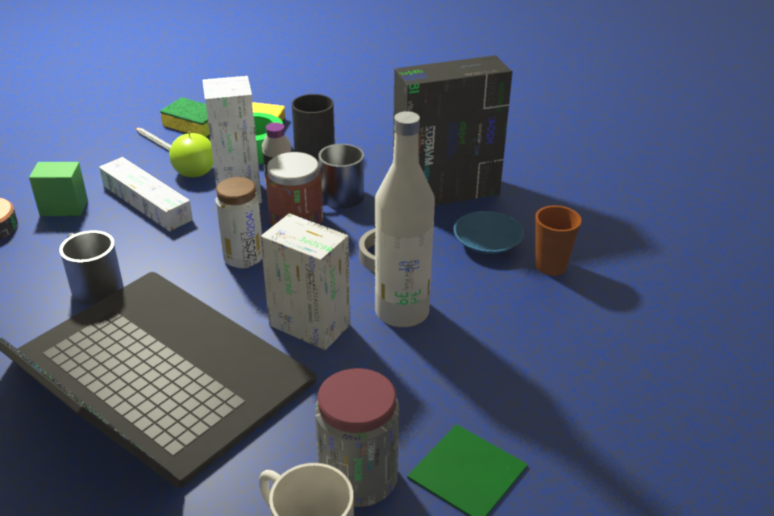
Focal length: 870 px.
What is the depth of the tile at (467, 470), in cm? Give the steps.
Actual size ≈ 9.8 cm
Endpoints: (432, 449), (504, 493)
Size in pixels = sqrt((504 - 432)^2 + (493 - 449)^2) = 84 px
Depth = focal length * actual size / size in pixels = 870 * 9.8 / 84 = 101.5 cm
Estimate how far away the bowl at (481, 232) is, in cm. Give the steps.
Actual size ≈ 10.7 cm
Endpoints: (454, 232), (523, 232)
Size in pixels = 523 - 454 = 69 px
Depth = focal length * actual size / size in pixels = 870 * 10.7 / 69 = 134.9 cm
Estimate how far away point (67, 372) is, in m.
1.098
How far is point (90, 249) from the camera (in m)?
1.249
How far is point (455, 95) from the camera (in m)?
1.322
